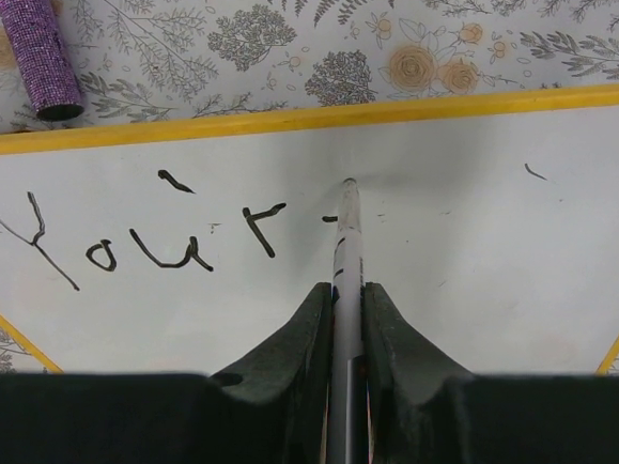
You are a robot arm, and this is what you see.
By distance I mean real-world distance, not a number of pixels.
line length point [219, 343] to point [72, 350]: 9 centimetres
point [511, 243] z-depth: 20 centimetres
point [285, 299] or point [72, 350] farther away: Point [72, 350]
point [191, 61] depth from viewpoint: 41 centimetres
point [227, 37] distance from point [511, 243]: 31 centimetres
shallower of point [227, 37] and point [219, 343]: Point [219, 343]
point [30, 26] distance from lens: 39 centimetres
